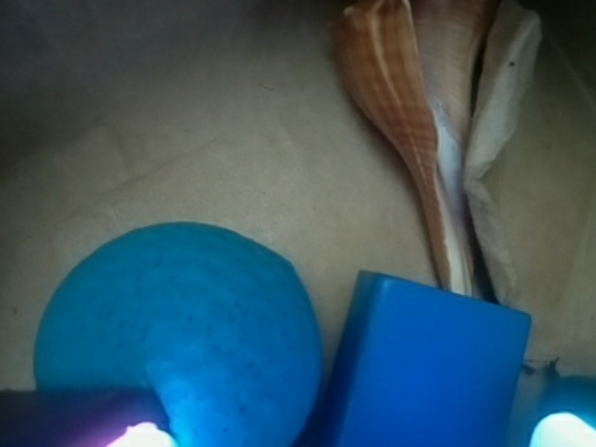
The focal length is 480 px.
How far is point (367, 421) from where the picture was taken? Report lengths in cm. 7.3 cm
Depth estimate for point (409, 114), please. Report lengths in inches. 3.2 in
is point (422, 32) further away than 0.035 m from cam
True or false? True
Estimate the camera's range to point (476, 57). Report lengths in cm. 8.5 cm
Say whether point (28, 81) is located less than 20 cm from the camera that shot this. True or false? True
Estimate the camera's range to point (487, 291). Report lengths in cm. 9.5 cm
